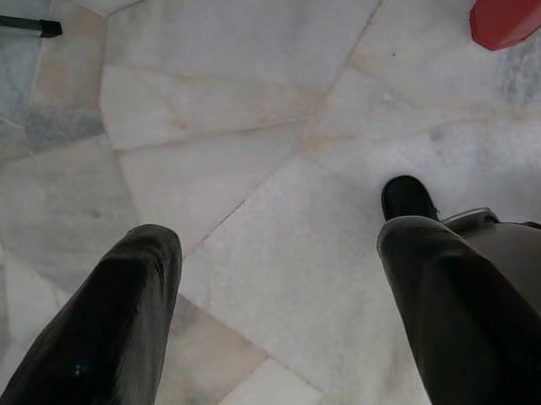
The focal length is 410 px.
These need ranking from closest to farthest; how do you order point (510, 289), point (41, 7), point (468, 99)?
point (510, 289), point (468, 99), point (41, 7)

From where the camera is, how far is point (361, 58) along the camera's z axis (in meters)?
0.629

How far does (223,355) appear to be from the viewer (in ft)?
2.335

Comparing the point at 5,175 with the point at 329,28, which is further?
the point at 5,175

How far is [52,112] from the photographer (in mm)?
745

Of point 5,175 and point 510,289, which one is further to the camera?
point 5,175

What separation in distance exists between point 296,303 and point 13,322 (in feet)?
1.989

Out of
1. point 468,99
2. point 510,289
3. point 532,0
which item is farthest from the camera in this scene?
point 468,99

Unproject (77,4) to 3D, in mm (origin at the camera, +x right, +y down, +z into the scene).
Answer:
(-340, -349, 714)

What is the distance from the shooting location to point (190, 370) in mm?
728

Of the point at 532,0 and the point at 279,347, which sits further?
the point at 279,347

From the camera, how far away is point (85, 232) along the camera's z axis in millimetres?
754

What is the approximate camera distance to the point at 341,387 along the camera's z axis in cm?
67.2

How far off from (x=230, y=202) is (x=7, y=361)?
62.5 centimetres

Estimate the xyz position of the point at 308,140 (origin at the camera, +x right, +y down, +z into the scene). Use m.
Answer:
(0.060, -0.097, 0.652)

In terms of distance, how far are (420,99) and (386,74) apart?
0.064m

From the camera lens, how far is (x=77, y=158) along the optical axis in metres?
0.742

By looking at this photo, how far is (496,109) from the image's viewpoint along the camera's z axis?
60.5 centimetres

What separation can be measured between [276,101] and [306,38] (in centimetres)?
10.6

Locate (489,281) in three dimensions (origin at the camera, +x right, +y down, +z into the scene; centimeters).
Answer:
(3.6, 1.3, 6.8)

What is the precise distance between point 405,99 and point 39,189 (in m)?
0.675

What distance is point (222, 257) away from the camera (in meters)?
0.696

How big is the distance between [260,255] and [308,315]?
128 mm
